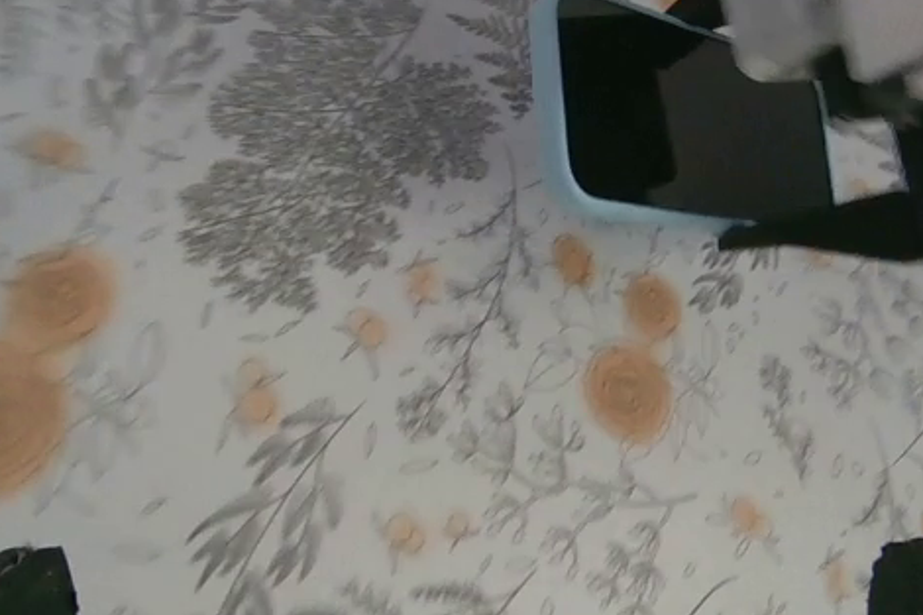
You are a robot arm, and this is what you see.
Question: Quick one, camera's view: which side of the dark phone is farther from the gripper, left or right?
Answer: right

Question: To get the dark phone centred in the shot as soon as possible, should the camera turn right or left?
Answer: right

